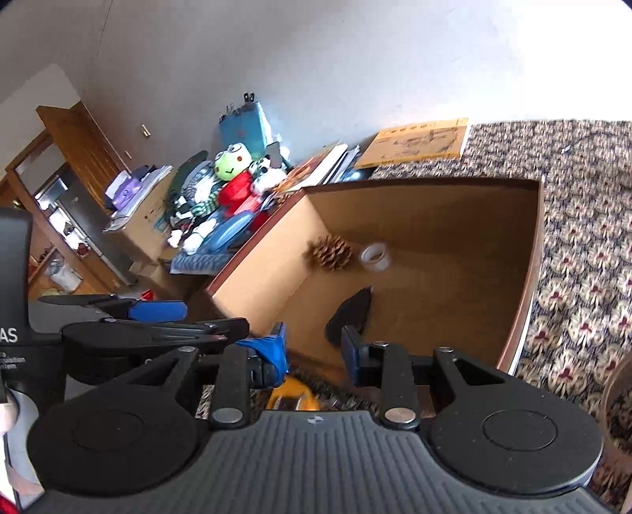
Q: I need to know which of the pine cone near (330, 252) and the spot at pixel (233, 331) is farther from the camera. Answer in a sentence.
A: In terms of distance to the camera, between the pine cone near (330, 252) and the spot at pixel (233, 331) the larger belongs to the pine cone near (330, 252).
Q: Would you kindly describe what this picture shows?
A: A black gripper is in front of an open brown box holding a pine cone, a roll of tape and a dark object, on a patterned surface with a pile of toys and papers behind it.
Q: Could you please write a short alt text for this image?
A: A robotic gripper faces an open box with a few small items inside, in a cluttered room.
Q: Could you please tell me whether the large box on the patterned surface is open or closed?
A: Open at the top
